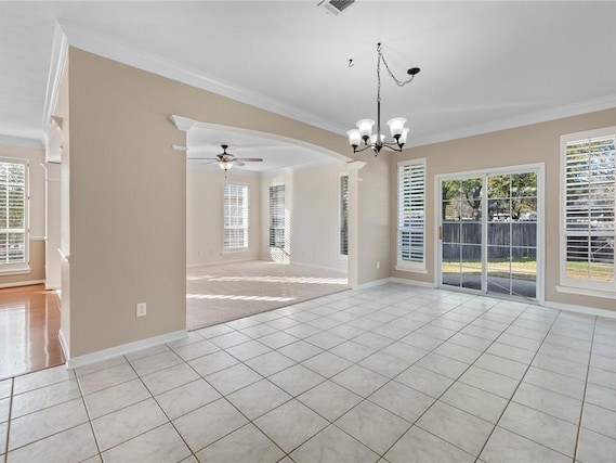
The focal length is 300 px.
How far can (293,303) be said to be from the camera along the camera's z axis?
15.6ft

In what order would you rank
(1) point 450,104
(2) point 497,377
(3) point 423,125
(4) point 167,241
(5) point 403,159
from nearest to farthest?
(2) point 497,377
(4) point 167,241
(1) point 450,104
(3) point 423,125
(5) point 403,159

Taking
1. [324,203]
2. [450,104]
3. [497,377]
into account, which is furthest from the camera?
[324,203]

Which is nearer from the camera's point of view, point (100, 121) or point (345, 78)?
point (100, 121)

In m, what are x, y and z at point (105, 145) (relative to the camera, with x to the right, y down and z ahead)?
(-1.90, -0.80, 2.84)

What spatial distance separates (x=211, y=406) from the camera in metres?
2.11

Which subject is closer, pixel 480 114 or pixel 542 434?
pixel 542 434

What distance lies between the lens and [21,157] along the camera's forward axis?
580cm

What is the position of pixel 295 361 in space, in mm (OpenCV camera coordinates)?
(-118, 1206, 2780)

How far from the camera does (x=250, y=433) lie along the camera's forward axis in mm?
1840

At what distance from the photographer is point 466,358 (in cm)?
284

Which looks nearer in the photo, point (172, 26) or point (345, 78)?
point (172, 26)

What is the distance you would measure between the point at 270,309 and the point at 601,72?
493 cm

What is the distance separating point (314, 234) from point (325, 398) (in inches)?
250

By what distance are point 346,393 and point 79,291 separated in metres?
2.49

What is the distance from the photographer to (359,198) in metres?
5.71

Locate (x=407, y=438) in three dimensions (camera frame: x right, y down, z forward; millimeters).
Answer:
(597, 1237, 1786)

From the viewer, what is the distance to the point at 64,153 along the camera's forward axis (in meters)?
2.96

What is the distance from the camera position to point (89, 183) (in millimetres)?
2760

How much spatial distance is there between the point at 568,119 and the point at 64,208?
254 inches

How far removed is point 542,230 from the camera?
178 inches

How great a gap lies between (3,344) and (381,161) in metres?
6.18

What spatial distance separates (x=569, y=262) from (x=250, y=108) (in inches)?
197
